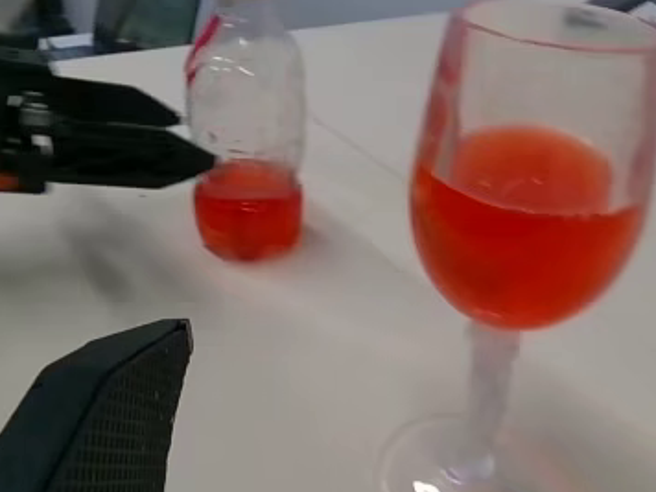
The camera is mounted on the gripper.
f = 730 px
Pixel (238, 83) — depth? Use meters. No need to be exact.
Approx. 0.34 meters

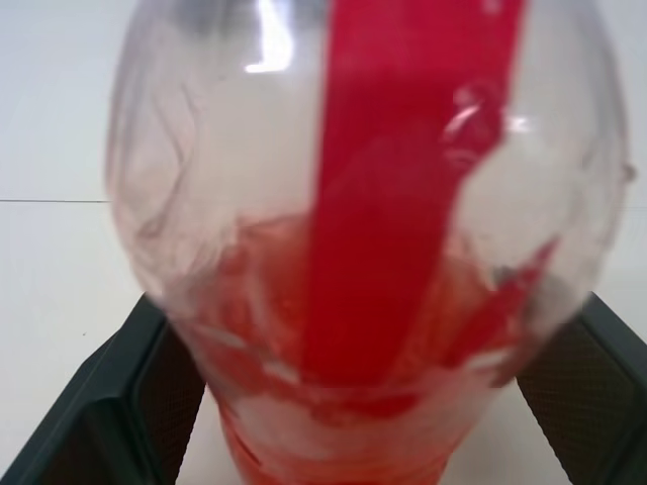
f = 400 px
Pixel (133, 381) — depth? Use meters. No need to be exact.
Approx. 0.06 meters

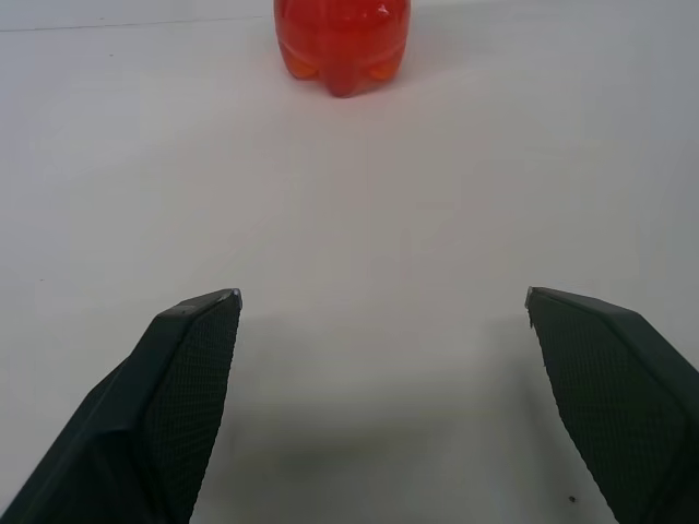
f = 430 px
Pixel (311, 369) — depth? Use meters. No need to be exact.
Approx. 0.09 meters

